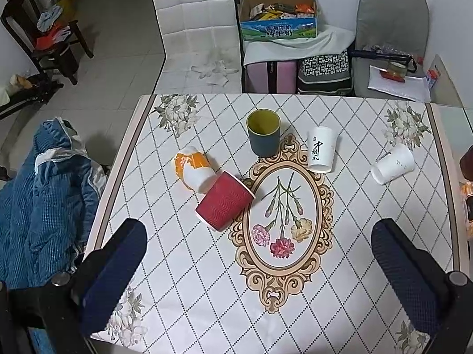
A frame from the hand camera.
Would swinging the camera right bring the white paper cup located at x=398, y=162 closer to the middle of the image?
yes
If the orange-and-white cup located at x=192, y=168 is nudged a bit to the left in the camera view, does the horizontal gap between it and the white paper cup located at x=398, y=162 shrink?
no
